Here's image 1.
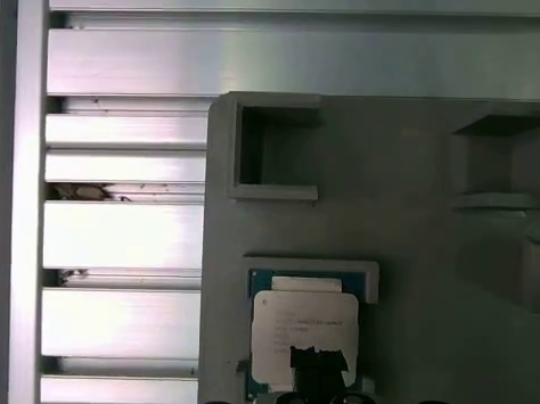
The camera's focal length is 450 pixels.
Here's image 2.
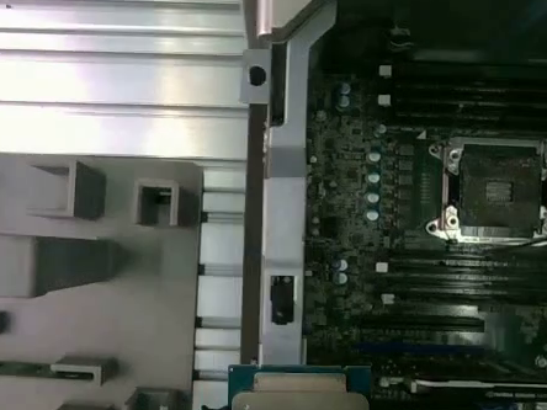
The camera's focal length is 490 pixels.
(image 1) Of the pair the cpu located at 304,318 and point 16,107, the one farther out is point 16,107.
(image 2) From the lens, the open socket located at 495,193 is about 34.8 cm away.
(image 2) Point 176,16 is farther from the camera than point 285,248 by 18.2 cm.
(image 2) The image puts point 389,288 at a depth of 34.2 cm.
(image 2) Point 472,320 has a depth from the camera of 34.3 cm.
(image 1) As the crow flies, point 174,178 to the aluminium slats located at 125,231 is 3.3 cm.
